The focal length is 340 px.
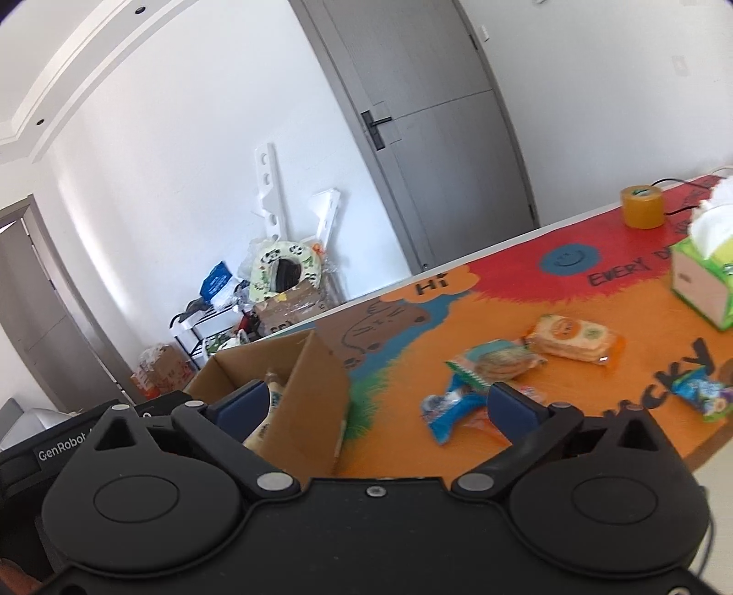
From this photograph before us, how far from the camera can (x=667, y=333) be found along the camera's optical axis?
0.242 meters

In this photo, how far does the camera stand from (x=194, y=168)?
1709 millimetres

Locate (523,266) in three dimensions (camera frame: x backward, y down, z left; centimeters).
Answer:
(-46.3, -5.1, -21.3)

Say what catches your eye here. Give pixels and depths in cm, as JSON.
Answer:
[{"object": "bench", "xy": [596, 293], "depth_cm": 34.2}]

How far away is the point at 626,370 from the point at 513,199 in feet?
5.934

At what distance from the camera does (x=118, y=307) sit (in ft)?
6.981

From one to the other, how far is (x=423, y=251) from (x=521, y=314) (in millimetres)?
1622

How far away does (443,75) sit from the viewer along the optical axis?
59.64 inches

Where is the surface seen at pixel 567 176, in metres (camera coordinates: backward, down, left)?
(-1.280, -0.558, -0.847)

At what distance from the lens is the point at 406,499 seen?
0.175 feet

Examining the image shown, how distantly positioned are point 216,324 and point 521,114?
215.3cm

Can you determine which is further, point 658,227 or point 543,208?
point 543,208

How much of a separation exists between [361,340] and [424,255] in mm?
1568

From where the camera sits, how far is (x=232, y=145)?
65.52 inches

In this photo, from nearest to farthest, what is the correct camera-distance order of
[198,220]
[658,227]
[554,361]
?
1. [554,361]
2. [658,227]
3. [198,220]

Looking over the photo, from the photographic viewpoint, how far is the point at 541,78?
1.064 metres

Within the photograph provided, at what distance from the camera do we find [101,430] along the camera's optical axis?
6.4cm

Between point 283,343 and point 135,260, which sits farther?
point 135,260
